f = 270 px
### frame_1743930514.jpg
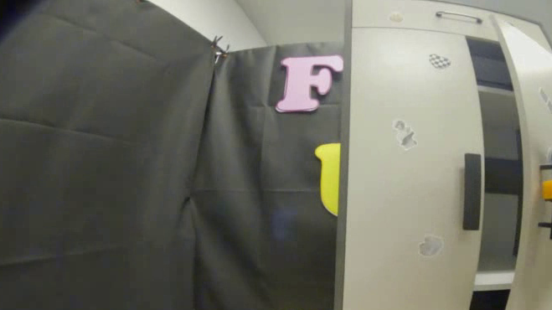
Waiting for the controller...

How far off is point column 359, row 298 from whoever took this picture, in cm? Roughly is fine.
about 40 cm
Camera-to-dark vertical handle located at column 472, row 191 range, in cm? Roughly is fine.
about 34 cm
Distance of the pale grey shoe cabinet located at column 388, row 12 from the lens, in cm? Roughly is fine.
about 51 cm
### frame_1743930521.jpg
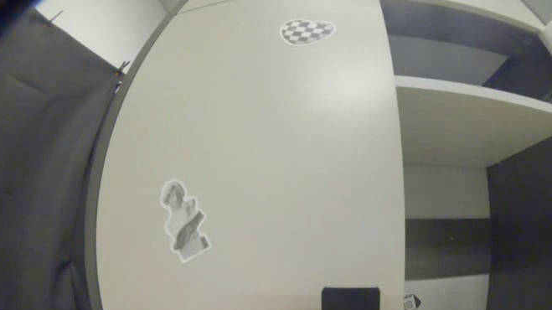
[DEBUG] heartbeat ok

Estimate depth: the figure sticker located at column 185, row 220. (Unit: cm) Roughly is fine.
about 17 cm
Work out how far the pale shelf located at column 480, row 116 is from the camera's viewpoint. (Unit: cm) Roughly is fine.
about 24 cm
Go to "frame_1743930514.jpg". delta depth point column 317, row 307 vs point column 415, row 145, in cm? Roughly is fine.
about 43 cm
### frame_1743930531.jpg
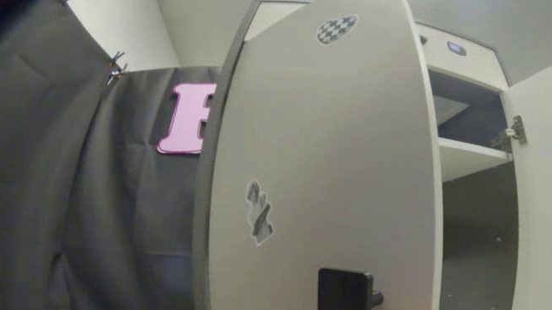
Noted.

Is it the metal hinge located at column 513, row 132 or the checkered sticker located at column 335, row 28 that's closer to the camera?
the checkered sticker
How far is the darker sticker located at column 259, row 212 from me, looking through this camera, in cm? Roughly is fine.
about 23 cm
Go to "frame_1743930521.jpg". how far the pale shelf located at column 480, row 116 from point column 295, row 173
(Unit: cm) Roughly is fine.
about 23 cm
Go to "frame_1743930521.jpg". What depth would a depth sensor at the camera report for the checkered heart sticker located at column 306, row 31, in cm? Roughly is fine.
about 22 cm
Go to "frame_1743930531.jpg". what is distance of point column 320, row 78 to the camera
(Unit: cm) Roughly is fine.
about 22 cm
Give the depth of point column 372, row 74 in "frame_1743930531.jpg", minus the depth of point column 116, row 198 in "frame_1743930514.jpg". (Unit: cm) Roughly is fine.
-53 cm
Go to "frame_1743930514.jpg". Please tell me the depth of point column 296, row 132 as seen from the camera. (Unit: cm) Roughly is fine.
about 101 cm
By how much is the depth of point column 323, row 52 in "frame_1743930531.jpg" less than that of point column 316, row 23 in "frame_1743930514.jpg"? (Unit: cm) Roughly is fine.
199 cm
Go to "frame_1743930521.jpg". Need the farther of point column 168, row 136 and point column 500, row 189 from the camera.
point column 500, row 189
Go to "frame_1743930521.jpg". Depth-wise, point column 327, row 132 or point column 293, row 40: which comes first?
point column 327, row 132
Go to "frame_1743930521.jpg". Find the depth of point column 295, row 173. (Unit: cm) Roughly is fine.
about 17 cm
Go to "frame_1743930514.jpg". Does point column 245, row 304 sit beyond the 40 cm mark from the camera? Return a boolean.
true
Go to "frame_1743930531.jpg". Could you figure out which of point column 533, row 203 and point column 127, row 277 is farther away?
point column 127, row 277
